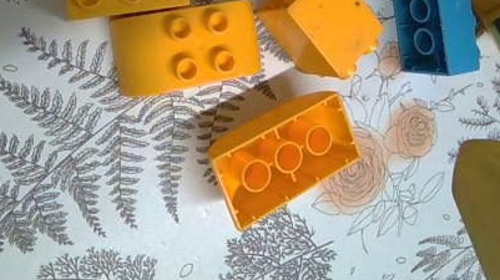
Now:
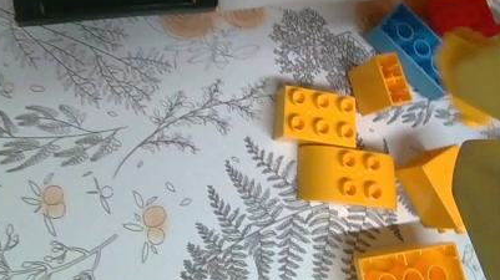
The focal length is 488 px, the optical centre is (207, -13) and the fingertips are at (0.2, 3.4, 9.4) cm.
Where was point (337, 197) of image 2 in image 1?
[171, 84]
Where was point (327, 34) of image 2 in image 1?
out of view
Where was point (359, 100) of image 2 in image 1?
out of view
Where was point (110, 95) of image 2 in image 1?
out of view
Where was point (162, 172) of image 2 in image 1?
out of view
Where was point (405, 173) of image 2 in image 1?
[269, 14]
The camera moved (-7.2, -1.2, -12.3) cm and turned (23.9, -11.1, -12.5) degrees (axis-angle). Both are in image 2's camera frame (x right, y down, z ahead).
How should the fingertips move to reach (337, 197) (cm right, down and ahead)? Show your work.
Same point in image 1: (171, 84)
Lens distortion: small
Without the rotation = (171, 84) rotated by (-23.9, 11.1, 12.5) degrees = (219, 327)
Disparity in y = 327 - 197 = 130 px
Pixels from centre = 327 - (-13) = 340 px
Depth = (focal length * move down - pixels from centre * move ahead) / disparity = (488 * (-1.2) - 340 * (-12.3)) / 130 = (-585.6 - (-4182)) / 130 = 3596.4 / 130 = 27.7 cm
Right of the camera = (x - centre x) * depth / focal length = (337 - 207) * 27.7 / 488 = 7.4 cm
Down from the camera = (y - centre y) * depth / focal length = (197 - (-13)) * 27.7 / 488 = 11.9 cm
From the fingertips = (right, down, depth) - fingertips = (7.4, 11.9, 27.7) - (0.2, 3.4, 9.4) = (7.2, 8.5, 18.3) cm
Is that point where the fingertips would close? no
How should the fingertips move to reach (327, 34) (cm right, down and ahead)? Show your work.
Same point in image 1: out of view, so can't triangulate
Estimated depth ≈ 34.9 cm
Right of the camera = (x - centre x) * depth / focal length = (327 - 207) * 34.9 / 488 = 8.6 cm
Down from the camera = (y - centre y) * depth / focal length = (34 - (-13)) * 34.9 / 488 = 3.4 cm
From the fingertips = (right, down, depth) - fingertips = (8.6, 3.4, 34.9) - (0.2, 3.4, 9.4) = (8.4, 0.0, 25.5) cm
Is that point where the fingertips would close? no
